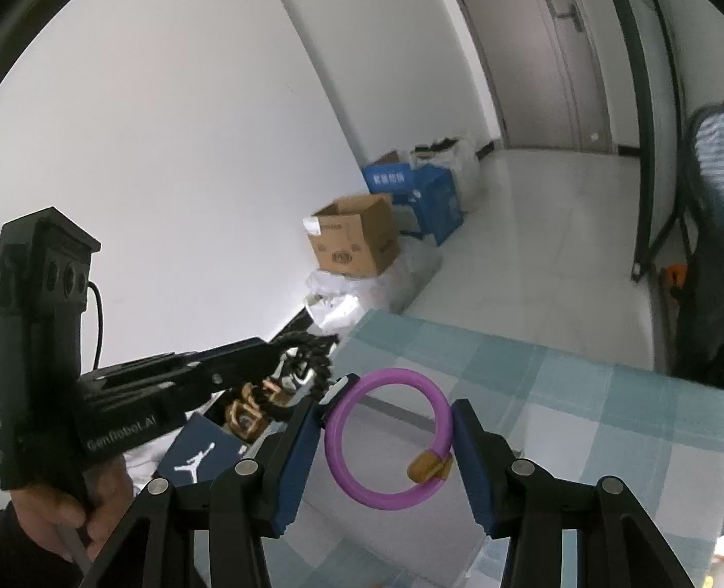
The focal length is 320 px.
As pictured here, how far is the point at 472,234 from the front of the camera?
1.27 meters

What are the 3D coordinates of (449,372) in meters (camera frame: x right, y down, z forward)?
(0.085, 0.077, 0.295)

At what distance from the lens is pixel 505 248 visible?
110.5 centimetres

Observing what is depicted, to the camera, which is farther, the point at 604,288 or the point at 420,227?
the point at 420,227

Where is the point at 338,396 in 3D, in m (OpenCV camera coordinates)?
(-0.009, 0.038, 0.114)

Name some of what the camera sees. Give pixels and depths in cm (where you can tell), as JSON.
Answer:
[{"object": "purple ring", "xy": [383, 502]}, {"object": "coil", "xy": [319, 362], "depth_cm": 15.3}, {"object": "gold clasp", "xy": [428, 468], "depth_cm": 9.3}]

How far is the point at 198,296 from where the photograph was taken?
914 mm

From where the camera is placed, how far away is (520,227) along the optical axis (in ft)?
3.88

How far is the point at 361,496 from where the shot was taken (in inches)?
3.72

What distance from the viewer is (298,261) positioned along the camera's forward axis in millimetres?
1144

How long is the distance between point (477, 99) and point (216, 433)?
2.46 metres

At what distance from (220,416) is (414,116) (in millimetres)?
1625

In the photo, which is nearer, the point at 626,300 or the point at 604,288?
the point at 626,300

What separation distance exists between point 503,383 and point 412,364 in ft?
0.32

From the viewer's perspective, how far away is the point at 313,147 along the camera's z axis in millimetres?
1083

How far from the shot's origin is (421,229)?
126.6 cm

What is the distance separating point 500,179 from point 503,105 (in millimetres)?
780

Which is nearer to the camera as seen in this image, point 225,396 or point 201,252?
point 201,252
